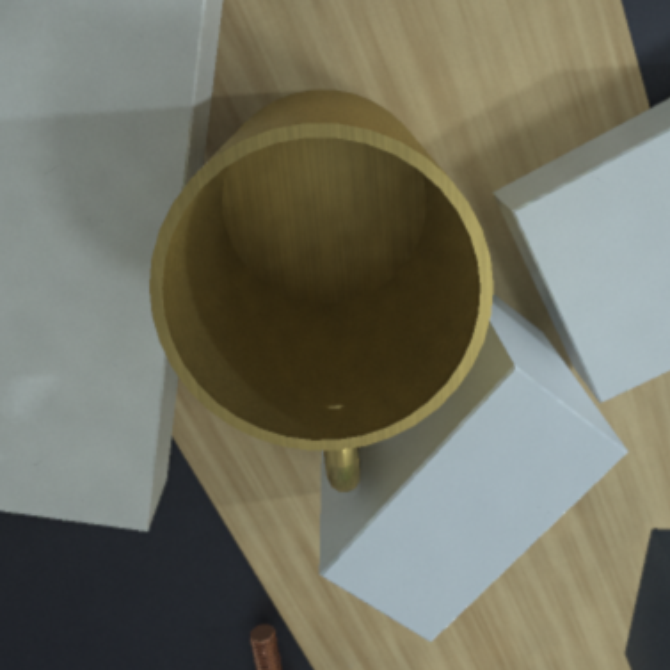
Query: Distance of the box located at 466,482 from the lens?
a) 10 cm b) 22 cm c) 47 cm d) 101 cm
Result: b) 22 cm
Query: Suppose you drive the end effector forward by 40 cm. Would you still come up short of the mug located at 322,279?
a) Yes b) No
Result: b) No
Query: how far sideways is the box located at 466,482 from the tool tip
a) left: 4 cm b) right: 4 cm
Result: b) right: 4 cm
